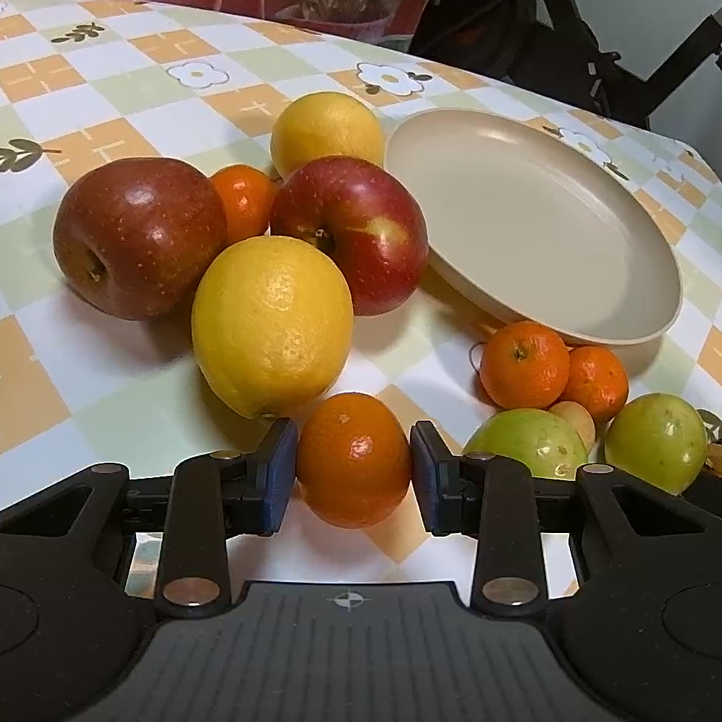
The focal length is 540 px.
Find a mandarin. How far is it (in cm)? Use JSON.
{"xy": [353, 460], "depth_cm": 14.0}
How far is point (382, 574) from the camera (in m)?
0.167
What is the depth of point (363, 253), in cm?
20.3
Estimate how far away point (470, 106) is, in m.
0.420
